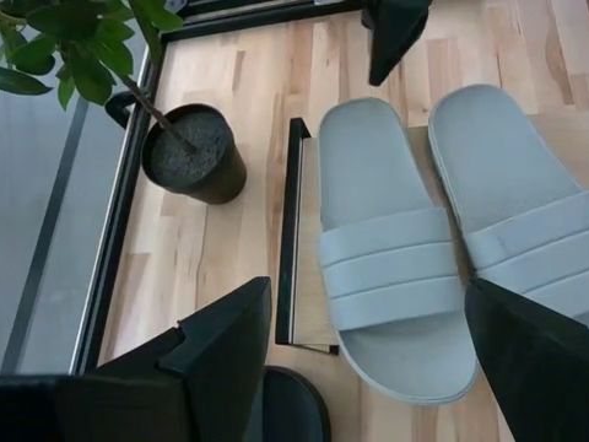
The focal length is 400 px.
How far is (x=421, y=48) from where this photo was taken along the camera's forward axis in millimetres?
578

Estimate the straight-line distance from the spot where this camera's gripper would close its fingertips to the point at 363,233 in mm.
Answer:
172

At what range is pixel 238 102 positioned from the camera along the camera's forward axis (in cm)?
64.2

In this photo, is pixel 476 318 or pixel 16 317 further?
pixel 16 317

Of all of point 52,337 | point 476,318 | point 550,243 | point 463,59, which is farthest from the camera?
point 52,337

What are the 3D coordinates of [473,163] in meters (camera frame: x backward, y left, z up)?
(-0.312, -0.146, 0.047)

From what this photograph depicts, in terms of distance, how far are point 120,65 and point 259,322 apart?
11.44 inches

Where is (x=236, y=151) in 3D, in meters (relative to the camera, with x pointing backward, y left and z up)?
(-0.533, 0.075, 0.091)

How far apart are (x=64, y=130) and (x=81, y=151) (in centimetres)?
19.9

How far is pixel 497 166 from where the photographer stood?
0.30m

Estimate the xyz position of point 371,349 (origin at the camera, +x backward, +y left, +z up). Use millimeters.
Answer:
(-279, -55, -92)

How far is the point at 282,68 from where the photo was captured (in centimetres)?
64.2

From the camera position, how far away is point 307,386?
0.43 metres

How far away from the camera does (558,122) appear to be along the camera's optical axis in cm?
32.7

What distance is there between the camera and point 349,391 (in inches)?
17.37

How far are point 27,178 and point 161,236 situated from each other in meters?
1.88

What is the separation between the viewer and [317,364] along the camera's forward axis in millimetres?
462

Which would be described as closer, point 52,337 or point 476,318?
point 476,318

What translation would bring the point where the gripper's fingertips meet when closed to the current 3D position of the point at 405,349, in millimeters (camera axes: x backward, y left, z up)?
(-164, -57, -70)

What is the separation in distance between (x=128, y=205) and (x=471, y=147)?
507 millimetres

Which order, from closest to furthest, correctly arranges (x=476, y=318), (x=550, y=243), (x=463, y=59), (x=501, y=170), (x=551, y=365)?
(x=551, y=365) → (x=476, y=318) → (x=550, y=243) → (x=501, y=170) → (x=463, y=59)

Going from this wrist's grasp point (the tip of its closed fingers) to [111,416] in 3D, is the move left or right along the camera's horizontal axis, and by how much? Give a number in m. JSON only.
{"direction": "left", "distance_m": 0.040}

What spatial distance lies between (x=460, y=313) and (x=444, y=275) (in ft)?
0.10

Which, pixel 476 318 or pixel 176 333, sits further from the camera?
pixel 476 318

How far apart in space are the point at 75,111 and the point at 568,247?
2398 millimetres

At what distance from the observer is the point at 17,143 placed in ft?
7.24

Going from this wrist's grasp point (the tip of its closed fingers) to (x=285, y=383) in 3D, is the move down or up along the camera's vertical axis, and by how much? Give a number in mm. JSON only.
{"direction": "down", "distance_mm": 156}
